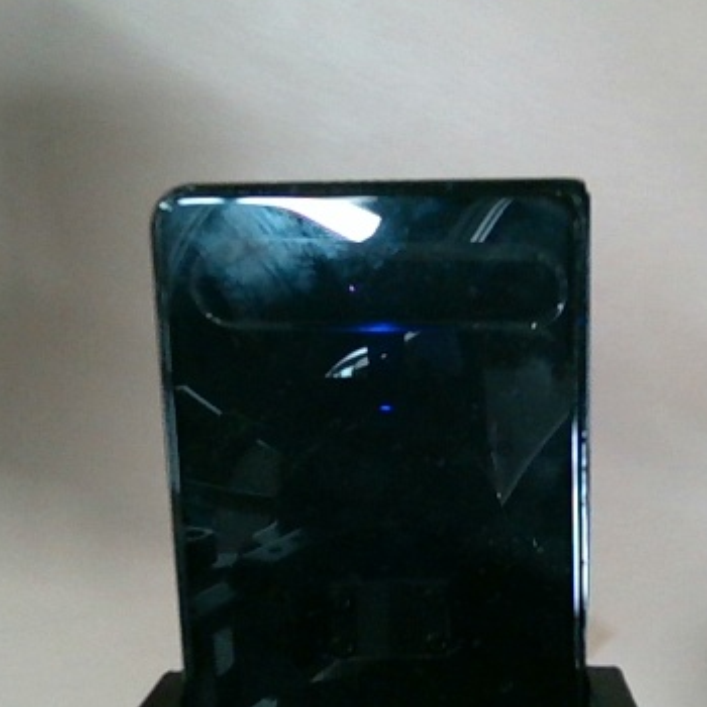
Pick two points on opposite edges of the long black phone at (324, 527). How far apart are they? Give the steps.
True size: about 7.0 cm
Edge pixels: (174, 527), (586, 527)
Size in pixels = 586 - 174 = 412 px
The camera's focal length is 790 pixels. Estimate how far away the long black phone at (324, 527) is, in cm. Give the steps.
Depth = focal length * true size / size in pixels = 790 * 7.0 / 412 = 13.4 cm
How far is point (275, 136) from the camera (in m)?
0.249
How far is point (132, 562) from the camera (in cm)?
29.2
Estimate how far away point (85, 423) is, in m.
0.263
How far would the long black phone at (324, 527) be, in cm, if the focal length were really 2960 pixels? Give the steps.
Depth = focal length * true size / size in pixels = 2960 * 7.0 / 412 = 50.3 cm
